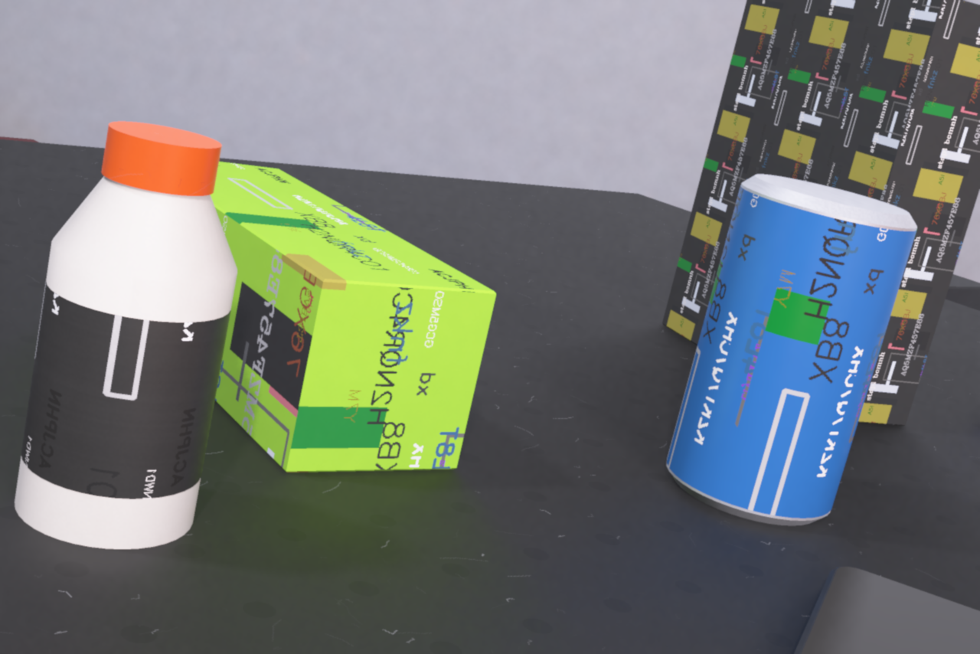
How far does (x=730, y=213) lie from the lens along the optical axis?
73.9cm

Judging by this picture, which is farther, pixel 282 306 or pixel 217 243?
pixel 282 306

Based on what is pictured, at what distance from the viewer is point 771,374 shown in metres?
0.479

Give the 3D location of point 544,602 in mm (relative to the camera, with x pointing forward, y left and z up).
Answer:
(389, -16, -81)

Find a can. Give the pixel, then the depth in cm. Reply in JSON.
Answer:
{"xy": [788, 348], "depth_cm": 47.6}

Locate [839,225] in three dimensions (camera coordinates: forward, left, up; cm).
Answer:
(46.4, -12.2, 3.6)

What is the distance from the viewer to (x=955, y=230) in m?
0.654

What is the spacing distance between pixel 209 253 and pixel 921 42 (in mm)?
397

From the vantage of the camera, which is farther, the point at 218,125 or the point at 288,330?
the point at 218,125

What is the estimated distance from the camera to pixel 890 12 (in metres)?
0.637

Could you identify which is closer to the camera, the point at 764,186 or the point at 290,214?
the point at 764,186

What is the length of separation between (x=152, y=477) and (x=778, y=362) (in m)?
0.230

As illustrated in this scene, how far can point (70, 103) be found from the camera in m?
3.582

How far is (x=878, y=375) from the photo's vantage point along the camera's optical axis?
664 mm

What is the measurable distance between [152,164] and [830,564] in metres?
0.274

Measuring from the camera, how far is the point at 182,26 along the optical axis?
3488mm

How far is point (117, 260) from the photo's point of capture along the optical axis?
341 millimetres

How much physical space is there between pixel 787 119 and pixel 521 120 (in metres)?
2.734
